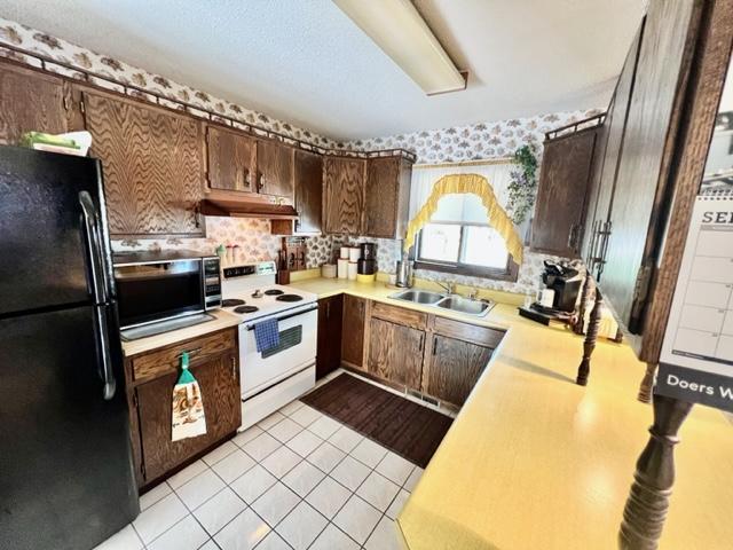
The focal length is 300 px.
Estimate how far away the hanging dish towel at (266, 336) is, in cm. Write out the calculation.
Edge pixels: (266, 319), (266, 354)
Physical span ≈ 24.5 cm
Span in the image = 354 - 319 = 35 px
Depth = focal length · physical span / span in the image = 300 · 24.5 / 35 = 210.0 cm
